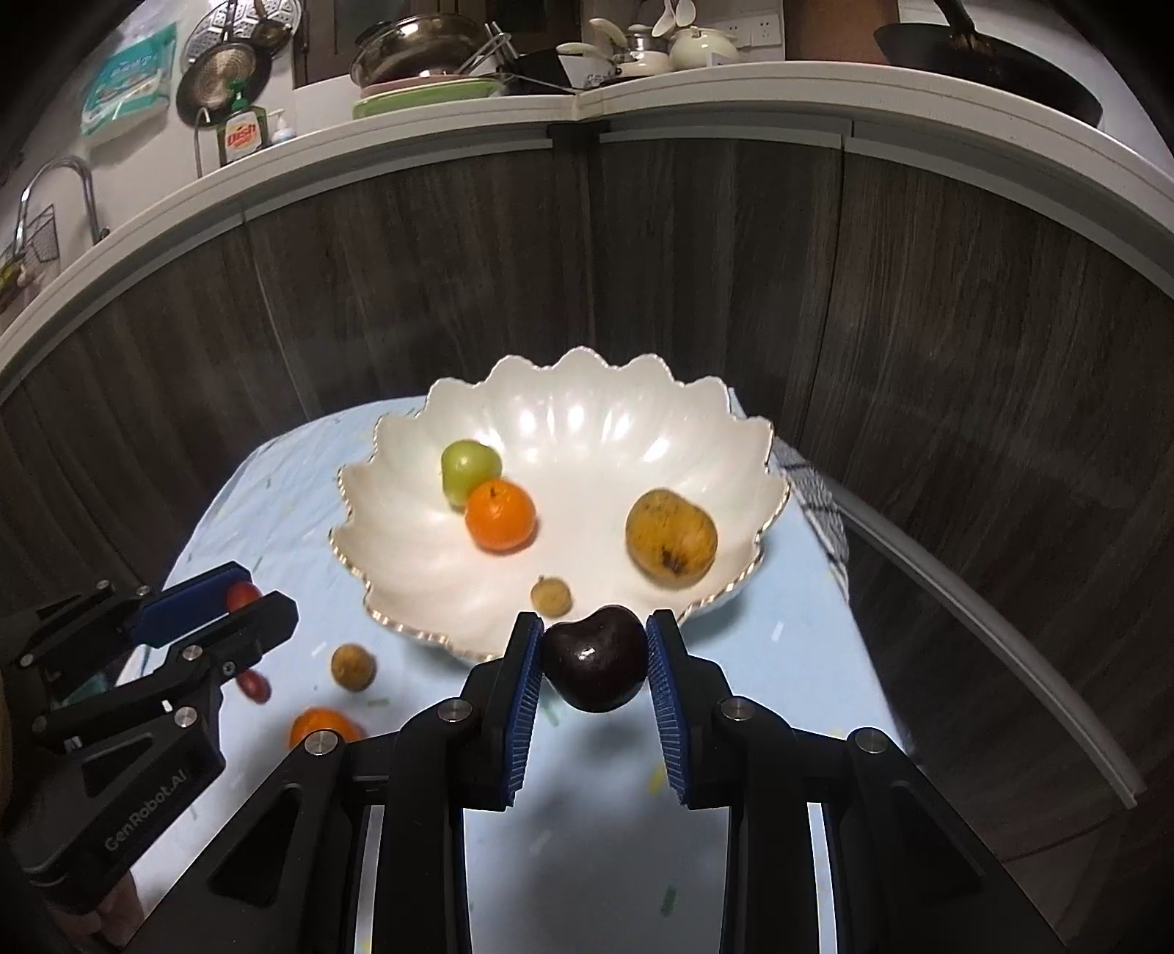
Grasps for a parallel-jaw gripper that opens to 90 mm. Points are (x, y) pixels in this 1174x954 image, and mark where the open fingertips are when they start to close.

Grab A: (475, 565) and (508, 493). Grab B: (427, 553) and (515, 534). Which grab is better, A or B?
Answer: A

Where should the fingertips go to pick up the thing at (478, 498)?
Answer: [[460, 536], [547, 517]]

